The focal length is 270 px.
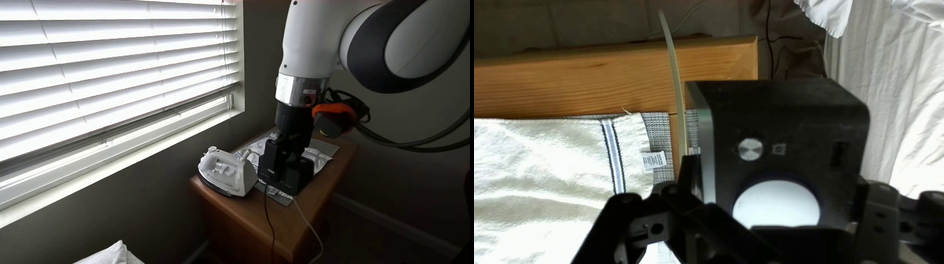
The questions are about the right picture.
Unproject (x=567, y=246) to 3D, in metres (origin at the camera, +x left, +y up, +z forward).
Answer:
(0.220, -0.174, 0.415)

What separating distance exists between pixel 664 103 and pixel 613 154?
3.92 inches

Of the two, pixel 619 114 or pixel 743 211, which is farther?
pixel 619 114

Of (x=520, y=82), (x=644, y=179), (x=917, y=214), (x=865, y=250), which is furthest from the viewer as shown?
(x=644, y=179)

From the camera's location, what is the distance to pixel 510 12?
0.877 metres

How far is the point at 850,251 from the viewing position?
77 millimetres

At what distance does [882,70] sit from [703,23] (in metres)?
0.649

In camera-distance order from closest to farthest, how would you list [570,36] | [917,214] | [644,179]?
[917,214] → [644,179] → [570,36]

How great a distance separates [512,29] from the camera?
898 mm

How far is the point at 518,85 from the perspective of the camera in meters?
0.322

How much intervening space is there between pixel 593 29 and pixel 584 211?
0.738m

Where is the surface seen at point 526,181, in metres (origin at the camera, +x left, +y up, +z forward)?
(0.247, -0.064, 0.362)

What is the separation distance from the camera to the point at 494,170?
0.353m

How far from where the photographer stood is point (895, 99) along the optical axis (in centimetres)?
41.8

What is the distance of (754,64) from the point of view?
0.332m

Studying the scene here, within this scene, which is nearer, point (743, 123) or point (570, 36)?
point (743, 123)

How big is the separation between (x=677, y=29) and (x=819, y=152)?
2.984 ft

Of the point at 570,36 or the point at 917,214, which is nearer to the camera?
the point at 917,214

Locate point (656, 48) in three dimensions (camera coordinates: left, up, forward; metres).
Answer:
(0.064, 0.100, 0.317)

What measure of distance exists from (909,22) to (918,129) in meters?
0.153

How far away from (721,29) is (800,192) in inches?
35.73

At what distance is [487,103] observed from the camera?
1.074 feet

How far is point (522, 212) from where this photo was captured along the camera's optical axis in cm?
37.6
